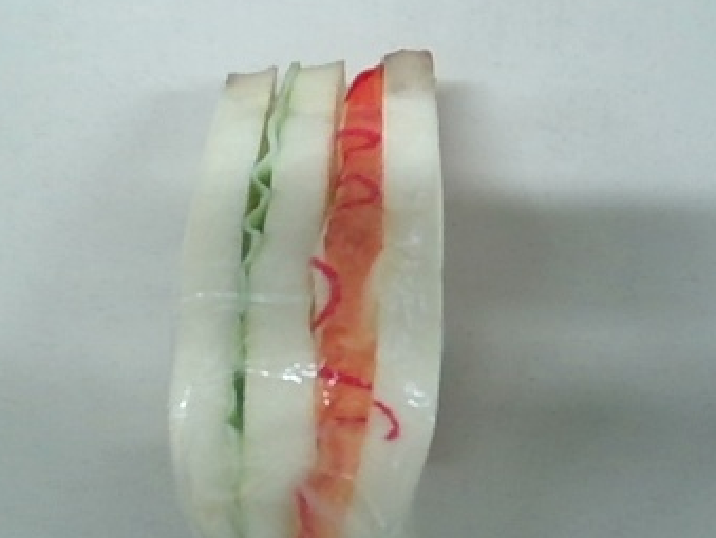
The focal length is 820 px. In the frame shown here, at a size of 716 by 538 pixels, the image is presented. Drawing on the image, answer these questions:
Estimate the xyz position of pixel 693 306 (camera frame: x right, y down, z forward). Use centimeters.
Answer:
(9.2, 1.1, 22.4)

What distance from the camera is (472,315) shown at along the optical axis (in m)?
0.228

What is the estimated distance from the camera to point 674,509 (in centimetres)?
23.9

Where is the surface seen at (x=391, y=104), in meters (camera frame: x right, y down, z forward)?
(0.007, -0.033, 0.165)

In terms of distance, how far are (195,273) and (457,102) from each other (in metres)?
0.098

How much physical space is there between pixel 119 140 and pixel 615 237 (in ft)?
0.446

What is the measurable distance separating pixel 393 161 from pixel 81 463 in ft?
0.488

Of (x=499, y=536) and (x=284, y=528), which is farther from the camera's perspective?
(x=499, y=536)

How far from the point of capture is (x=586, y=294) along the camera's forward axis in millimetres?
224

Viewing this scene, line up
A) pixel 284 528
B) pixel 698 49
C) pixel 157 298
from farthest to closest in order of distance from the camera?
pixel 157 298, pixel 698 49, pixel 284 528

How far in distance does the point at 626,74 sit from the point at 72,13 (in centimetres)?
14.4

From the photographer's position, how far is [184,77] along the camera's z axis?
0.216 m

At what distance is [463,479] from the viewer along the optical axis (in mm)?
240

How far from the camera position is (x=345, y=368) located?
13.7 cm

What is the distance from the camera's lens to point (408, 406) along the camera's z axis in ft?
0.449

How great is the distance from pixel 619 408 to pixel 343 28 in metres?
0.130

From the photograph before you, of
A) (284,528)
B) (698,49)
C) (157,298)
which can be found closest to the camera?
(284,528)

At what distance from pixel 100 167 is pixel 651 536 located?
0.628ft

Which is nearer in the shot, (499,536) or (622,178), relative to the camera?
(622,178)

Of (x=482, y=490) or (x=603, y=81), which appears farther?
(x=482, y=490)

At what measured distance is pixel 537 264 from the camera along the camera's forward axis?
0.223 m

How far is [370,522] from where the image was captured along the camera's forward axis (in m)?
0.132

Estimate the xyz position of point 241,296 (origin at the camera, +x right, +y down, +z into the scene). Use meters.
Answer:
(-0.020, 0.005, 0.143)
